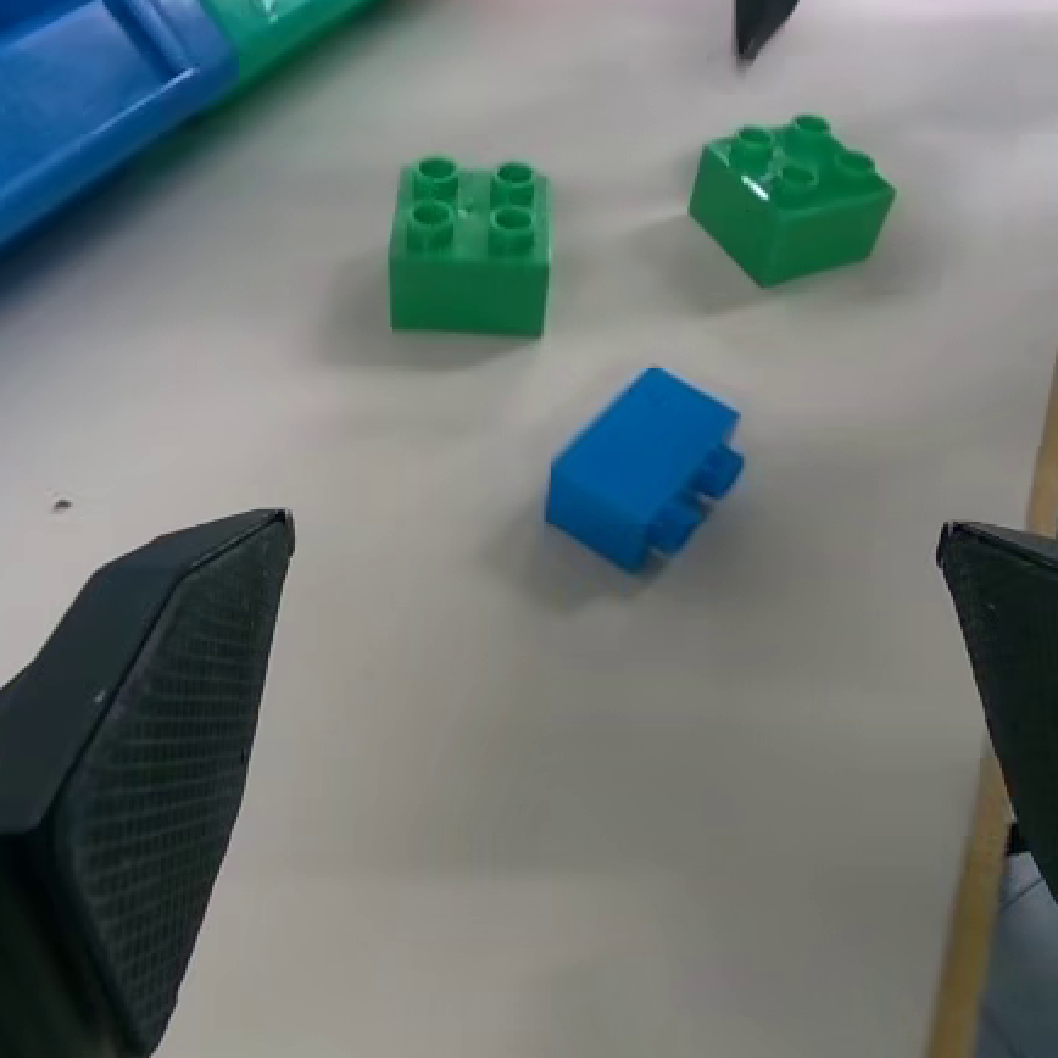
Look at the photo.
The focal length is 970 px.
Width of the green block at column 791, row 203 please.
Answer: About 1.7 inches.
Who's farther from the camera here, the green block at column 791, row 203 or the blue block at column 639, row 474?
Answer: The green block.
